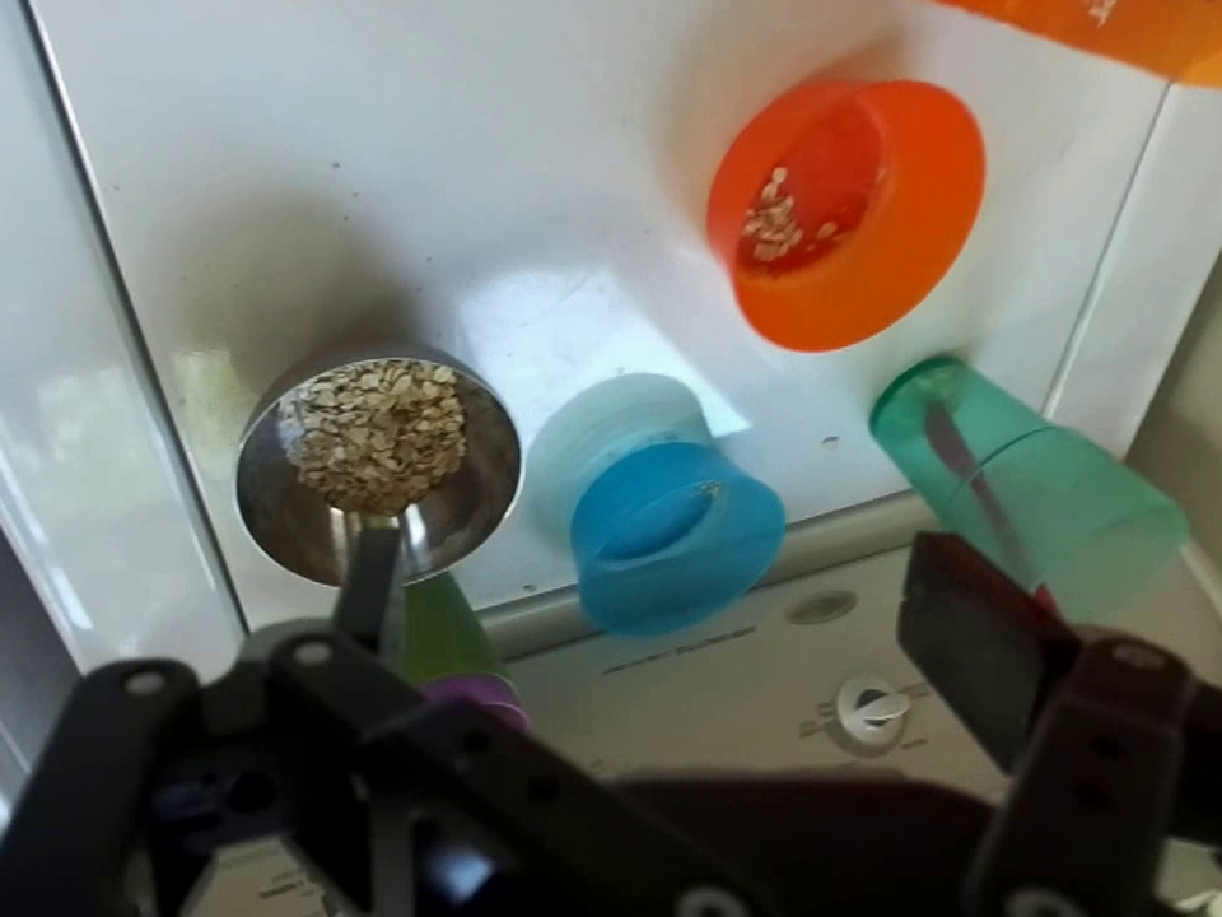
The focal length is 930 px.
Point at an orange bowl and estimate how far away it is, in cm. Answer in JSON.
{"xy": [905, 241], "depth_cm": 42.1}
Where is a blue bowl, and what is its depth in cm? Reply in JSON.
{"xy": [677, 549], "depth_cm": 54.2}
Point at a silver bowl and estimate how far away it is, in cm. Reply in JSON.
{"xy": [485, 464], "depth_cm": 41.7}
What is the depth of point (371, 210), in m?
0.38
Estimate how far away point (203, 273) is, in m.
0.38
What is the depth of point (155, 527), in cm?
44.5
